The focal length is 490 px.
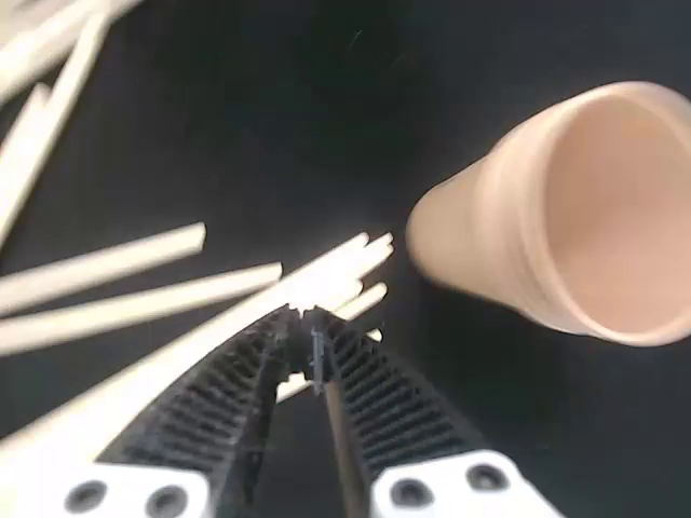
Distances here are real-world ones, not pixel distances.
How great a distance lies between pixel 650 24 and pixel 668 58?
0.022 metres

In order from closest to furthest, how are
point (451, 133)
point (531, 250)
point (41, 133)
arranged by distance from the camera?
point (531, 250) < point (41, 133) < point (451, 133)

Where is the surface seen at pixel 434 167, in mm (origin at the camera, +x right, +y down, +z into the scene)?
(46, -40, 234)

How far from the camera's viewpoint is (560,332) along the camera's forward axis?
25.7cm

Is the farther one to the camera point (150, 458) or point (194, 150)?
point (194, 150)

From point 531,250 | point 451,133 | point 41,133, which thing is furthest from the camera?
point 451,133

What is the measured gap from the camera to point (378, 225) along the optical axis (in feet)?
0.746

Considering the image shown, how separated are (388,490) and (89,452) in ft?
0.552

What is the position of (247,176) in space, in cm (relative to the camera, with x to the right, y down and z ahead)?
(-3.9, -3.2, 21.0)

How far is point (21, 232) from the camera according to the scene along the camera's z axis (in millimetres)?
187

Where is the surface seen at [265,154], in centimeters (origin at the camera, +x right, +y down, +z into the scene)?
(-3.2, -4.2, 21.1)

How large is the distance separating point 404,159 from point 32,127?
0.153m

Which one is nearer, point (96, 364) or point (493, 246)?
point (493, 246)

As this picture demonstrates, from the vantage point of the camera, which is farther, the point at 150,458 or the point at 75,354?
the point at 75,354

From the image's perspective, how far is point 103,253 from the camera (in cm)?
19.6

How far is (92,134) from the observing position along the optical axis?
19.3 centimetres

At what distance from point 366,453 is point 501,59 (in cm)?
21.7

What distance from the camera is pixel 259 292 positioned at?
214mm

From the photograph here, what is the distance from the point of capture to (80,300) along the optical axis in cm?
19.4

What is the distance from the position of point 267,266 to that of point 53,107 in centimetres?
10.3

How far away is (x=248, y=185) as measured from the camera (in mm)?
210

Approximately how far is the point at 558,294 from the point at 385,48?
143mm

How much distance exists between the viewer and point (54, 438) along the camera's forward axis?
0.633 ft
